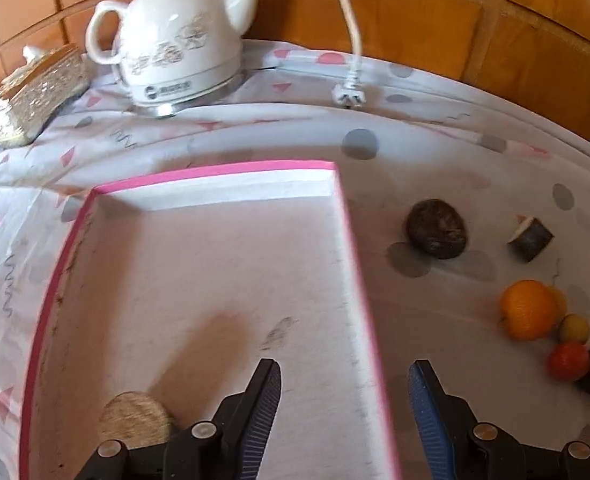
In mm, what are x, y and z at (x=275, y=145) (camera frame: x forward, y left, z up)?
(271, 18, 79)

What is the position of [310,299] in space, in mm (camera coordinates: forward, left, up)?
(183, -9, -33)

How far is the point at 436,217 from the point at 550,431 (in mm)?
157

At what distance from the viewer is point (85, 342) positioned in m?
0.166

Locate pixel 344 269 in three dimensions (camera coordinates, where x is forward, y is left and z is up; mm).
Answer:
(192, -29, -17)

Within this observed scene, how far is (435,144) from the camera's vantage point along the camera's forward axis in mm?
264

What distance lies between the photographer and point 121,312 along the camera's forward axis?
0.590 ft

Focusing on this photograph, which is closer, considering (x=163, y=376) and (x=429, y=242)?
(x=163, y=376)

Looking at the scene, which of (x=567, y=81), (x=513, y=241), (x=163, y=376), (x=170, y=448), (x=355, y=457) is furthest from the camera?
(x=567, y=81)

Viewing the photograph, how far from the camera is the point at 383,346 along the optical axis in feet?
0.543

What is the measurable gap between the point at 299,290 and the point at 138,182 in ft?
0.465

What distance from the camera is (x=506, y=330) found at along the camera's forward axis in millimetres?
167

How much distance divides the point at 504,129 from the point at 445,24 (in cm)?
14.9

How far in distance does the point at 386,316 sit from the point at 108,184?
0.707 ft

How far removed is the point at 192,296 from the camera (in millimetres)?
186

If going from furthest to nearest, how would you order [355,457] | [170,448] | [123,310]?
[123,310], [355,457], [170,448]

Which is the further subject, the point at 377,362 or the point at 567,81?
the point at 567,81

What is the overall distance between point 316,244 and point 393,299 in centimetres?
6.0

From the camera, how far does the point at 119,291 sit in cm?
18.9

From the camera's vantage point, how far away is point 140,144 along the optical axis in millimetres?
291

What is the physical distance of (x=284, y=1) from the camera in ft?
1.162

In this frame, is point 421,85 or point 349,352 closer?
point 349,352

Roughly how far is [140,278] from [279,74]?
0.312 m
